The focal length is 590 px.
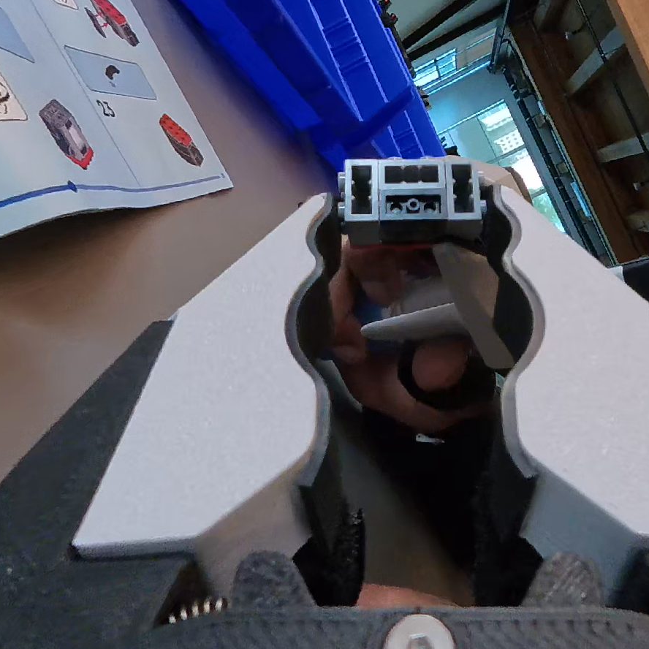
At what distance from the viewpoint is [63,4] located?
0.228 metres

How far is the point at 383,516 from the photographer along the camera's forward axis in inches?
12.48

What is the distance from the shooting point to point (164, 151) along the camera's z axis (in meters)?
0.254

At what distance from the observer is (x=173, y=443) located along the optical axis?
0.080 m

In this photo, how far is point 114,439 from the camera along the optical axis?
82mm

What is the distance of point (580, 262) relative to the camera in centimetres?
9.8

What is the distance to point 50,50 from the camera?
200 mm

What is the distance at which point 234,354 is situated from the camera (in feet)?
0.299

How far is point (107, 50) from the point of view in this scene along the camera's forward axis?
24.6 centimetres
